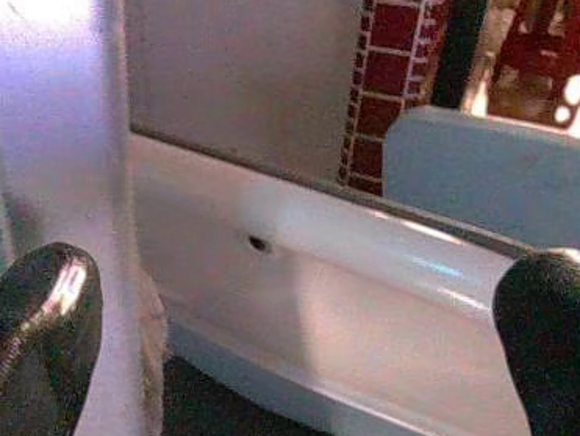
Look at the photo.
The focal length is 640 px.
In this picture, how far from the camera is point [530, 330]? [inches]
~3.6 in
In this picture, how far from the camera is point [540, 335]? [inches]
~3.5 in
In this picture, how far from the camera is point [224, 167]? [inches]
~9.2 in
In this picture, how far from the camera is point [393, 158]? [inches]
~24.2 in
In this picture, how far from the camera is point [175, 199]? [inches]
~9.4 in
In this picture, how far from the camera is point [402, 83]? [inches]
~26.9 in
